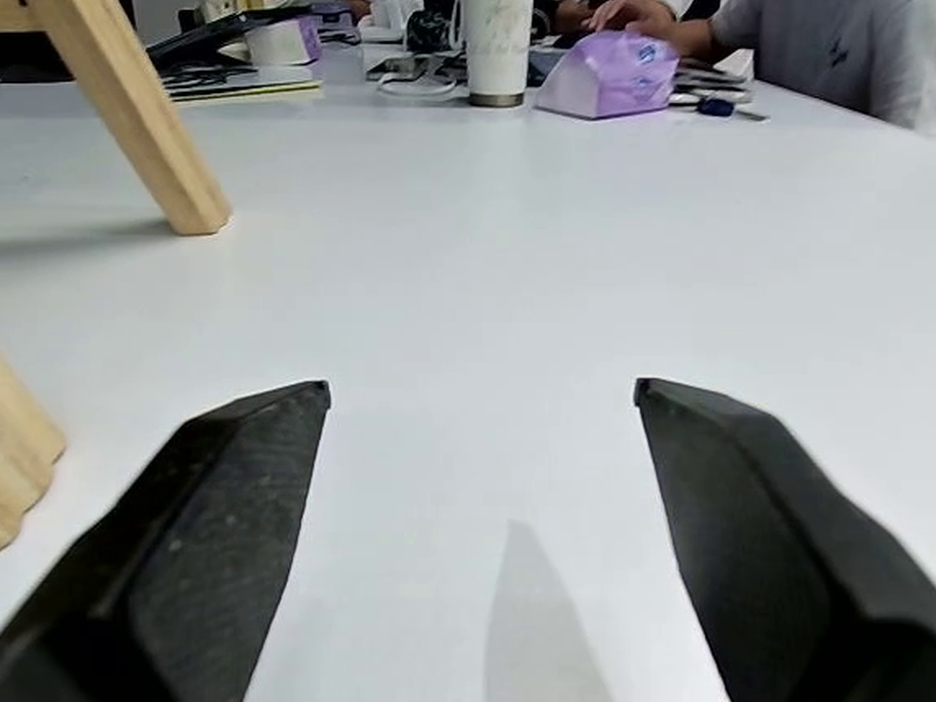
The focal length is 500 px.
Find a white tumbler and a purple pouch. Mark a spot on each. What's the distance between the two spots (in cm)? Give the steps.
White tumbler: pixel (498, 17), depth ≈ 48.8 cm
Purple pouch: pixel (612, 74), depth ≈ 47.6 cm
Difference across the image ≈ 12.6 cm
Depth difference = 48.8 - 47.6 = 1.2 cm
Straight-line distance = √(difference across the image² + depth difference²) = √(12.6² + 1.2²) = 12.7 cm
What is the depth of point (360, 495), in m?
0.140
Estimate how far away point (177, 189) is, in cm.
24.7
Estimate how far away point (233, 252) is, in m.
0.249
